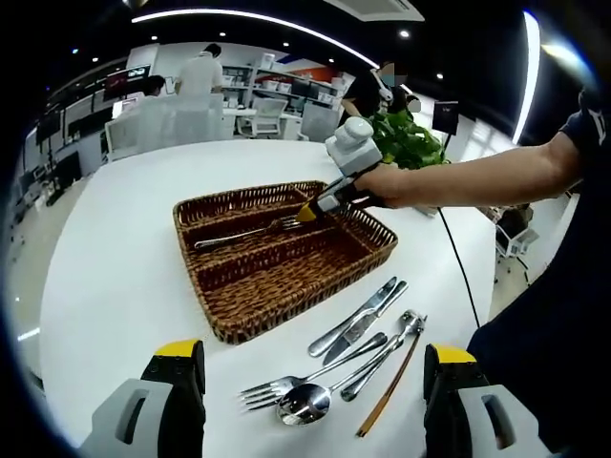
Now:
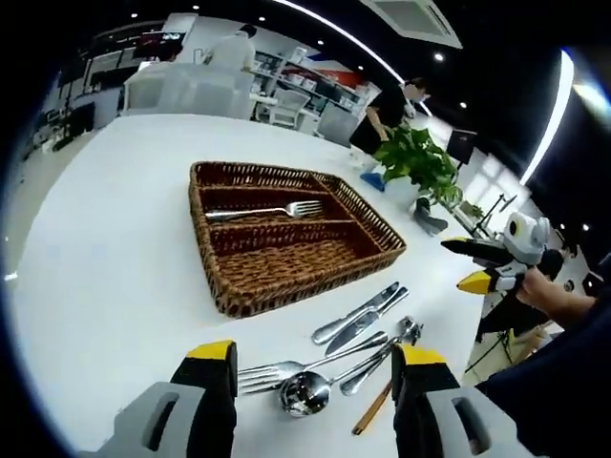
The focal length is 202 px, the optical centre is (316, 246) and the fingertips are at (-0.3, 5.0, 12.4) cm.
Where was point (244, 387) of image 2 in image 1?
[247, 406]
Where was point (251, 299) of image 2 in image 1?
[240, 328]
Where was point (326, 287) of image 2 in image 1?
[316, 300]
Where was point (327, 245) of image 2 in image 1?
[316, 256]
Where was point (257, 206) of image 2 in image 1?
[242, 231]
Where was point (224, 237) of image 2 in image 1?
[212, 273]
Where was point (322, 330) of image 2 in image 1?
[317, 342]
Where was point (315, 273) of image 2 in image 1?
[305, 287]
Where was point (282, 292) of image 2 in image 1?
[270, 314]
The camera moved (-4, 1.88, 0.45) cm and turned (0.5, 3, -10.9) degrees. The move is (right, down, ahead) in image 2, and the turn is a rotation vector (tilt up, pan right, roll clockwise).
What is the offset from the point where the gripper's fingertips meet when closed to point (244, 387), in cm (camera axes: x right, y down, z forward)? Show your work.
In image 1: (247, 406)
Lens distortion: too large to triangulate
Estimated depth: about 13.8 cm
Right of the camera: about -6.3 cm
Down from the camera: about 12.5 cm
Offset = (right, down, depth) - fingertips = (-6.3, 12.5, 13.8) - (-0.3, 5.0, 12.4) = (-6.0, 7.5, 1.4) cm
Is that point where the fingertips would close? no
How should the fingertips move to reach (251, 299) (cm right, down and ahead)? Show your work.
In image 1: (240, 328)
Lens distortion: too large to triangulate
Estimated depth: about 16.5 cm
Right of the camera: about -5.7 cm
Down from the camera: about 4.6 cm
Offset = (right, down, depth) - fingertips = (-5.7, 4.6, 16.5) - (-0.3, 5.0, 12.4) = (-5.4, -0.4, 4.1) cm
Is that point where the fingertips would close? no
